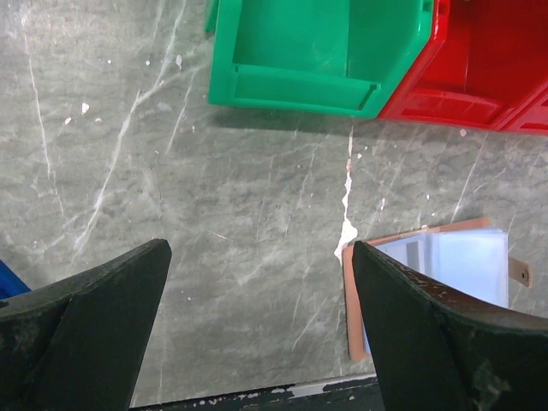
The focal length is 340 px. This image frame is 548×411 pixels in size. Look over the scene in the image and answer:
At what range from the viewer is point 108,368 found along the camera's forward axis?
0.10m

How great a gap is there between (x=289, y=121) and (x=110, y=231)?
0.15 metres

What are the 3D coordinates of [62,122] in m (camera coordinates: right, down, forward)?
(-0.132, -0.053, 0.207)

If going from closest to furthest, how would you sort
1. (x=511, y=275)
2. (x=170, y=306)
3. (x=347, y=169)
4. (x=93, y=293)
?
(x=93, y=293) → (x=170, y=306) → (x=347, y=169) → (x=511, y=275)

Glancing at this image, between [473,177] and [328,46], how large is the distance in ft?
0.61

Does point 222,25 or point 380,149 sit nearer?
point 222,25

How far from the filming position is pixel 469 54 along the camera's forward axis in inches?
11.49

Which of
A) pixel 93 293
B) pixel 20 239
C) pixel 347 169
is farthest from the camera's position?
pixel 347 169

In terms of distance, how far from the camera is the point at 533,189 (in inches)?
13.54

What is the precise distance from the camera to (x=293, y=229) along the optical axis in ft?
0.87

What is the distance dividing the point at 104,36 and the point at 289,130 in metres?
0.14

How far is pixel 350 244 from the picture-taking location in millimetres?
283

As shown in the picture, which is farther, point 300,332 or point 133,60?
point 300,332

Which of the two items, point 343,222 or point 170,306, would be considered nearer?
point 170,306

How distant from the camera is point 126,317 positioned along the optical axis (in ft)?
0.37

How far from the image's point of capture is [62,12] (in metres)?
0.20

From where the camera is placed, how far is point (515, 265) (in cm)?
32.1

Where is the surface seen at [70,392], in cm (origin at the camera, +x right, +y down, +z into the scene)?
(-5.1, 4.6, 8.3)

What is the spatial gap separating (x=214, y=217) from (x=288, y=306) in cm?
9.5

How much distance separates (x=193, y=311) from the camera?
9.77 inches

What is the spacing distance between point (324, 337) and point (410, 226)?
12.4 centimetres

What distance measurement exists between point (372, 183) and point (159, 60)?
7.38 inches

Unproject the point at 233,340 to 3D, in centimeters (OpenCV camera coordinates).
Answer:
(-3.1, 10.4, 26.1)
